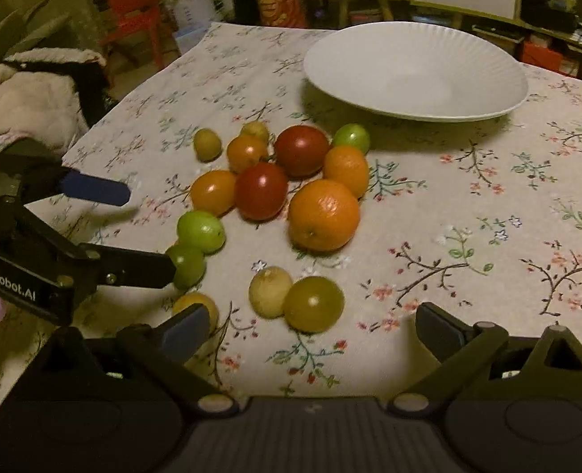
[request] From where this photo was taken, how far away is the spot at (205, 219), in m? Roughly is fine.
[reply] 0.21 m
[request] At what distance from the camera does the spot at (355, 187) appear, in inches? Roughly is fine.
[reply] 8 in
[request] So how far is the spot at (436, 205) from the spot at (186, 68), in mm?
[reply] 410 mm
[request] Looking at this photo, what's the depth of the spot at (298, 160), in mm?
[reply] 228 mm
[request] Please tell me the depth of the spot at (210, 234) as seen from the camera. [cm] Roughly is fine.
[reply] 21 cm
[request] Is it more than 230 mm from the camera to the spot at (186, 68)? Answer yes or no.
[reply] Yes
